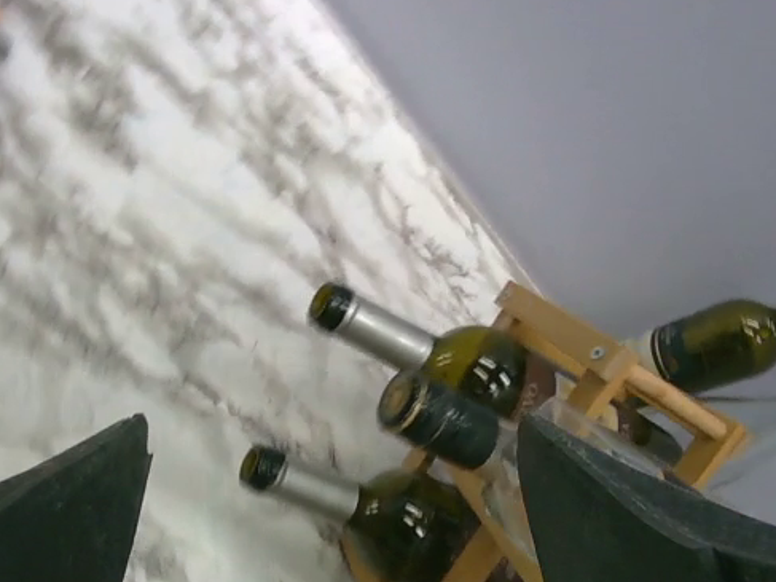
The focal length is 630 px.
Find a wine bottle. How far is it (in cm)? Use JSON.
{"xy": [724, 345], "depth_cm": 55.3}
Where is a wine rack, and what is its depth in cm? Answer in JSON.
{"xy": [544, 329], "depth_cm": 38.3}
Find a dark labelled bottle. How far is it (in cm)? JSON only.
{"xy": [475, 361], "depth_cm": 36.7}
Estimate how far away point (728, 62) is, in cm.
52.6
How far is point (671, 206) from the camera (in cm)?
61.5
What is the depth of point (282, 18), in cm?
63.9
